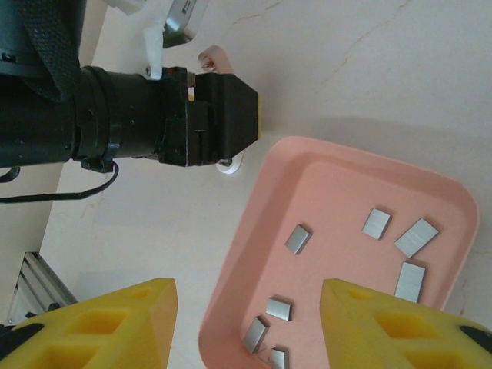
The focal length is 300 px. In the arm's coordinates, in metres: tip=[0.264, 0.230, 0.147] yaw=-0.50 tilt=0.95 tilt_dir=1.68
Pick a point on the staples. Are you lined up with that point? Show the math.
Staples: at (377, 224)
Where the gripper would land, going straight down: (377, 278)
Offset right in the image ≈ 0.005 m
Offset up in the image ≈ 0.036 m
Image right, in the arm's axes = (cos(yaw), sin(yaw)) = (cos(-0.50), sin(-0.50)) = (0.878, -0.479)
Image up, in the arm's axes = (-sin(yaw), cos(yaw)) = (0.479, 0.878)
Move = offset right × image right + offset up × image up = 0.005 × (0.878, -0.479) + 0.036 × (0.479, 0.878) = (0.022, 0.029) m
New position = tip + move = (0.264, 0.230) + (0.022, 0.029) = (0.286, 0.259) m
Distance to move = √(0.022² + 0.029²) = 0.036 m
Lined up (within 0.02 m)? 0.036 ≥ 0.02, so no
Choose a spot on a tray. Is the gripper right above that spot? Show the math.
Tray: at (338, 184)
Where the gripper would land, going straight down: (377, 278)
Offset right in the image ≈ -0.020 m
Offset up in the image ≈ 0.066 m
Image right, in the arm's axes = (cos(yaw), sin(yaw)) = (cos(-0.50), sin(-0.50)) = (0.878, -0.479)
Image up, in the arm's axes = (-sin(yaw), cos(yaw)) = (0.479, 0.878)
Move = offset right × image right + offset up × image up = -0.020 × (0.878, -0.479) + 0.066 × (0.479, 0.878) = (0.014, 0.068) m
New position = tip + move = (0.264, 0.230) + (0.014, 0.068) = (0.278, 0.298) m
Distance to move = √(0.014² + 0.068²) = 0.069 m
Lined up (within 0.02 m)? 0.069 ≥ 0.02, so no
